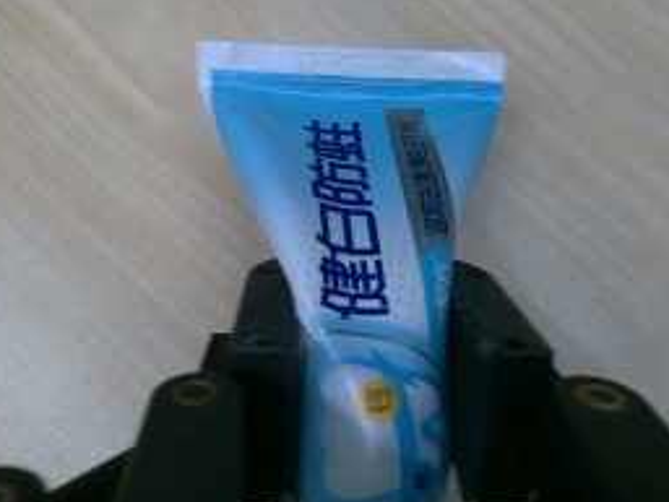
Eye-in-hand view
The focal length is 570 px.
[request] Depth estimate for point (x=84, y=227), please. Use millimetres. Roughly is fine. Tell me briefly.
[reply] That's 119 mm.
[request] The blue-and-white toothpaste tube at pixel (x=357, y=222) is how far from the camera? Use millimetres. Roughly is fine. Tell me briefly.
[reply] It's about 84 mm away.
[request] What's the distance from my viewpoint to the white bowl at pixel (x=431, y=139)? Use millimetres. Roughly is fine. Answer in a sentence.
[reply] This image doesn't seem to have a white bowl in it.
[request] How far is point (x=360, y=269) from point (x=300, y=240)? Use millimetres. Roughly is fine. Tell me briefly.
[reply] It comes to 10 mm.
